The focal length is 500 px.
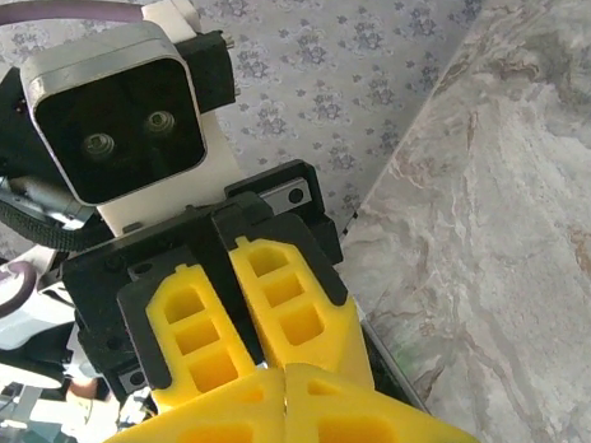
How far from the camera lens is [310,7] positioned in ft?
2.164

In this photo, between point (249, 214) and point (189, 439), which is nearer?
point (189, 439)

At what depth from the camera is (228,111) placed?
692mm

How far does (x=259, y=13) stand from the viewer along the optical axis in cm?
64.6

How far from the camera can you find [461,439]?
2.62 inches

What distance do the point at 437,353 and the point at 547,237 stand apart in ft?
0.516

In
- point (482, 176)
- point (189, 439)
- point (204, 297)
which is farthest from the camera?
point (482, 176)

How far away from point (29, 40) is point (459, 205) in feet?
1.806

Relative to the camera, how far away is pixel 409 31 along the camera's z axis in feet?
2.332

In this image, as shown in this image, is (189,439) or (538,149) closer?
(189,439)

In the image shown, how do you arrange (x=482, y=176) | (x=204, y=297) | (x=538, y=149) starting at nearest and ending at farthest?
(x=204, y=297) → (x=538, y=149) → (x=482, y=176)

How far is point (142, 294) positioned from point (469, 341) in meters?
0.417

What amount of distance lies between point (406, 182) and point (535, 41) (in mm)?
221

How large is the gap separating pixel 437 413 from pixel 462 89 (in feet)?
1.269

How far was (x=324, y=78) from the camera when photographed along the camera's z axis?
0.707 metres

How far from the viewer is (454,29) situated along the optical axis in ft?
2.387

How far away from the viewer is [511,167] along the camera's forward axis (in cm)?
51.7

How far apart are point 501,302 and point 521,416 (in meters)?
0.101

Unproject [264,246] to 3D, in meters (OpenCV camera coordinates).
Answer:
(-0.009, 0.007, 0.143)

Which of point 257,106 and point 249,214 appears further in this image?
point 257,106

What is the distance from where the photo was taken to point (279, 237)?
0.147m

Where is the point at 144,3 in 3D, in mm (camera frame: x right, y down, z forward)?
(-189, -274, 605)

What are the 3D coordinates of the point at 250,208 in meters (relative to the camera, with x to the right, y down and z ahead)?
(-0.015, -0.004, 0.161)
